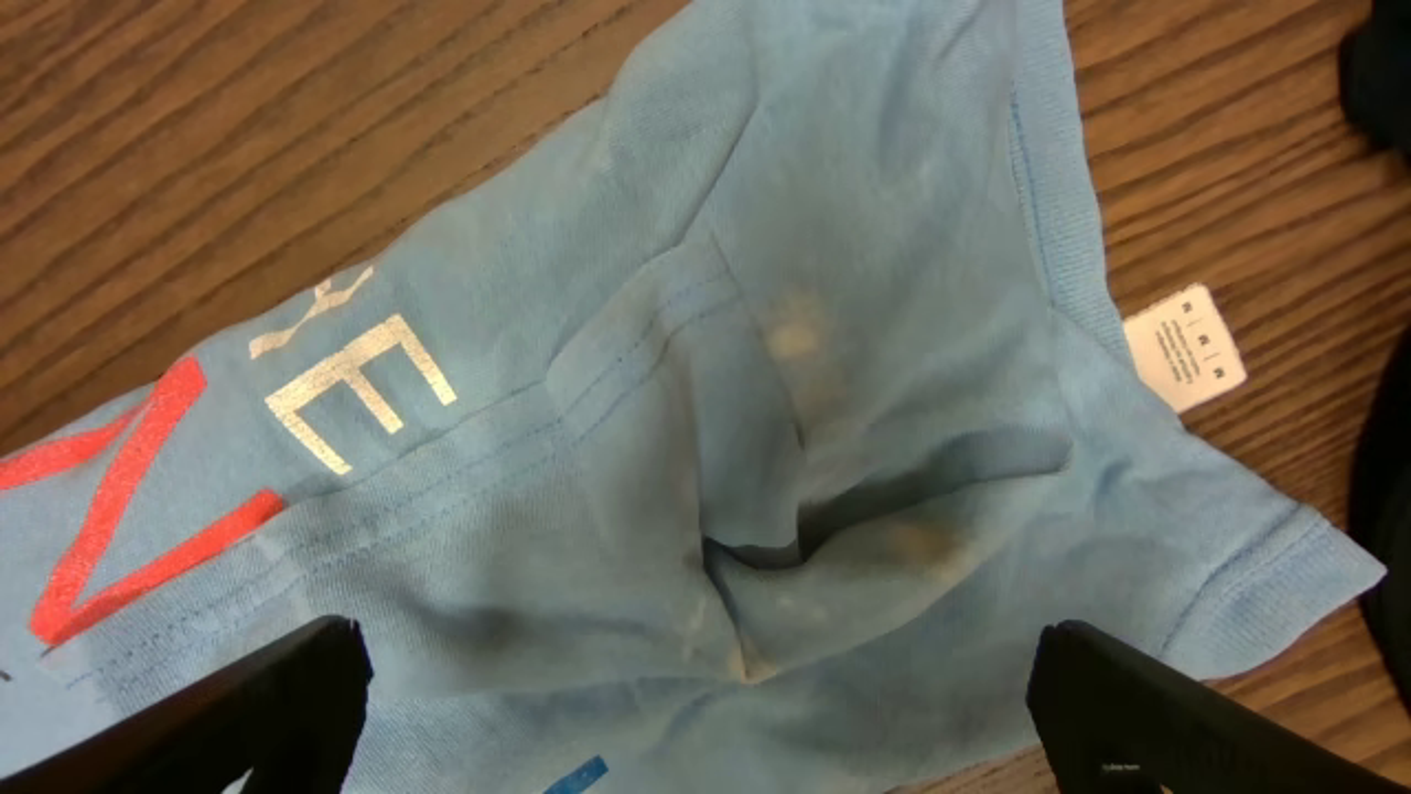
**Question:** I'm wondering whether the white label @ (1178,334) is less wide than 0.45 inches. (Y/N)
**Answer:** N

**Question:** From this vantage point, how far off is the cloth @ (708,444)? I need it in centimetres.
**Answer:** 15.6 centimetres

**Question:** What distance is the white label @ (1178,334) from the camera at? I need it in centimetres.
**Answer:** 16.9 centimetres

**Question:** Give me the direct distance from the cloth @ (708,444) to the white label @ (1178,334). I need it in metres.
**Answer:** 0.116 metres

